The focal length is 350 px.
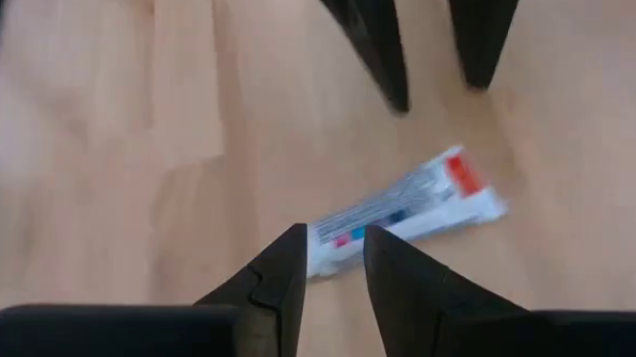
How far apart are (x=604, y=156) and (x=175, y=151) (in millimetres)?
211

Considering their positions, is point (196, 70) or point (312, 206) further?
point (196, 70)

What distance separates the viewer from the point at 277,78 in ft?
0.661

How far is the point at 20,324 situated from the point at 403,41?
19.8cm

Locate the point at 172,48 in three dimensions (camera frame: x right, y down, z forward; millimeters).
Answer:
(-98, -88, 230)

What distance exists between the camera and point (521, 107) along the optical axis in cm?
16.5

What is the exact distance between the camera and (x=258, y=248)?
168 millimetres

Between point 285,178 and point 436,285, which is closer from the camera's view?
point 436,285

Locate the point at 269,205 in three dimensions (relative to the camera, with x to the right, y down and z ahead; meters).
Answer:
(-0.025, 0.014, 0.175)

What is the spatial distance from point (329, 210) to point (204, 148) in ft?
0.270

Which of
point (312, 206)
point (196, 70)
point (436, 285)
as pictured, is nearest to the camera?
point (436, 285)

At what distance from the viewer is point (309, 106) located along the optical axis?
0.624ft

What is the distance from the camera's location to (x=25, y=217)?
0.207m

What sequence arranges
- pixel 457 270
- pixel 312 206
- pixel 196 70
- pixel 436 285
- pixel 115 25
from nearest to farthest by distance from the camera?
pixel 436 285 < pixel 457 270 < pixel 312 206 < pixel 196 70 < pixel 115 25

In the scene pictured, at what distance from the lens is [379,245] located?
3.50 inches

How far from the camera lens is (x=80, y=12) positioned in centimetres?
26.8

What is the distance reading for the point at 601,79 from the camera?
16.2 centimetres

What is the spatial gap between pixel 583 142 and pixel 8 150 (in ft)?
1.111

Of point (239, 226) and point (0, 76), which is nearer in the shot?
point (239, 226)

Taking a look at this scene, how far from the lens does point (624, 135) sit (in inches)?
5.95

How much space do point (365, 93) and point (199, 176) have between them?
101mm

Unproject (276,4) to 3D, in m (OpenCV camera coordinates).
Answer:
(-0.027, -0.112, 0.222)
